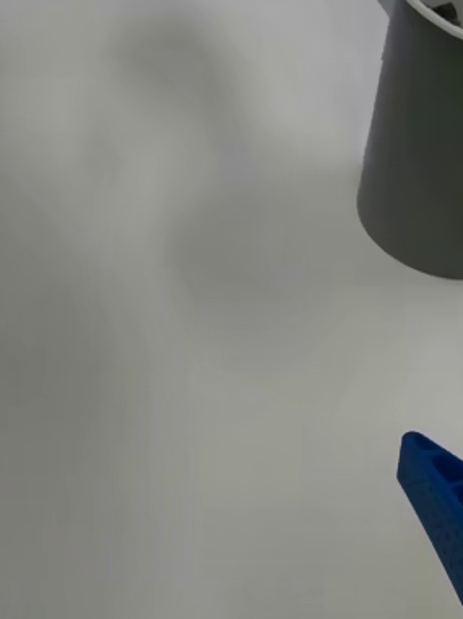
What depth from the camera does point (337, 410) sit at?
0.50 meters

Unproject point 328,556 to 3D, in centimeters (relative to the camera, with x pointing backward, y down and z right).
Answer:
(-43.2, 16.0, 6.2)

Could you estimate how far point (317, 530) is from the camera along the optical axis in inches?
17.38

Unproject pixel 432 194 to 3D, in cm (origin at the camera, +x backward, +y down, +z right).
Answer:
(-51.3, -9.1, 15.7)

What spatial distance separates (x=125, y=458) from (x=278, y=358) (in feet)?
0.48

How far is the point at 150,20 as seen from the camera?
0.82 meters

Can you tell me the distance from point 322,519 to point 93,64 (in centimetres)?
58.1

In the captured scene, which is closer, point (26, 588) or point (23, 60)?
point (26, 588)

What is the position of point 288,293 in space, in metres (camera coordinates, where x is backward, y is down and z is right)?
(-0.561, -0.015, 0.048)

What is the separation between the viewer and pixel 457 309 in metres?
0.57

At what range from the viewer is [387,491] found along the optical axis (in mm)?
462

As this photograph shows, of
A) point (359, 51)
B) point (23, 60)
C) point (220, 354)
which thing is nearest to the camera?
point (220, 354)

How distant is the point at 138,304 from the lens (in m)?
0.54

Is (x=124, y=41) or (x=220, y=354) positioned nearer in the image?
(x=220, y=354)

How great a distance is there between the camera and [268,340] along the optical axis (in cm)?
53.1

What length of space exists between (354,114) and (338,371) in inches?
13.45

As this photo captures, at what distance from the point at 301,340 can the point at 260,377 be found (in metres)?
0.05

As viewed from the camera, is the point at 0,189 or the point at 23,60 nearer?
the point at 0,189

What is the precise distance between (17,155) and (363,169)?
0.35 meters

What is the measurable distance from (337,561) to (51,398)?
0.755ft

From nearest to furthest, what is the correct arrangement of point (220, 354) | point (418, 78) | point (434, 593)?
point (434, 593), point (418, 78), point (220, 354)

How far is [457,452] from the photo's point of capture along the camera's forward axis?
48.5cm

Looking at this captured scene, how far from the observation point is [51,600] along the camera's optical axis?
39.5 centimetres
